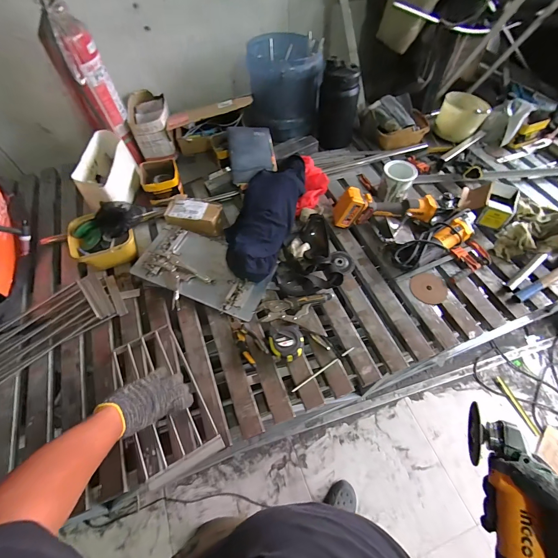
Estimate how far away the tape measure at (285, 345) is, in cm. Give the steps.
Edge pixels: (287, 323), (287, 361)
Physical size across the line of sight ≈ 9.5 cm
Size in pixels = 361 − 323 = 38 px
Focal length ≈ 300 px
Distance = focal length × physical size / size in pixels = 300 × 9.5 / 38 = 75.0 cm
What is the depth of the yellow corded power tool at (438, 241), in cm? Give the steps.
Edge pixels: (392, 261), (474, 220)
Physical size across the line of sight ≈ 27.1 cm
Size in pixels = √((474 − 392)² + (261 − 220)²) = 92 px
Distance = focal length × physical size / size in pixels = 300 × 27.1 / 92 = 88.4 cm
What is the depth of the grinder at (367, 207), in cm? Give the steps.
Edge pixels: (332, 209), (437, 201)
Physical size across the line of sight ≈ 32.8 cm
Size in pixels = √((437 − 332)² + (209 − 201)²) = 105 px
Distance = focal length × physical size / size in pixels = 300 × 32.8 / 105 = 93.7 cm
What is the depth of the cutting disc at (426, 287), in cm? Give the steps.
Edge pixels: (409, 288), (447, 288)
Physical size across the line of sight ≈ 10.8 cm
Size in pixels = 447 − 409 = 38 px
Distance = focal length × physical size / size in pixels = 300 × 10.8 / 38 = 85.3 cm
